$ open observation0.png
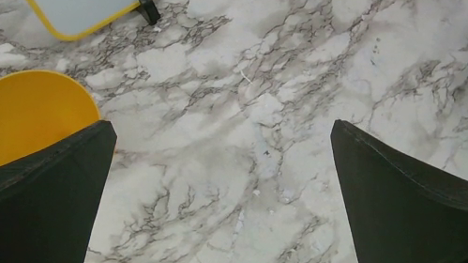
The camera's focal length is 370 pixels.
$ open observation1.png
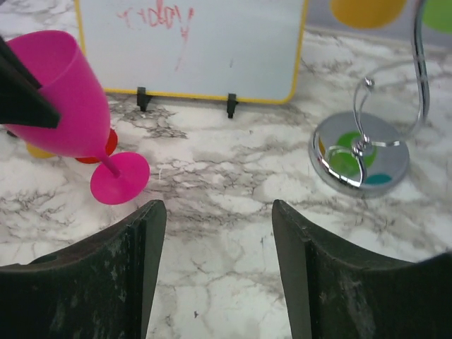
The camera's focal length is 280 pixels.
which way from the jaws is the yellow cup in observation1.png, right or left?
Right.
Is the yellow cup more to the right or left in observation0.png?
Left.
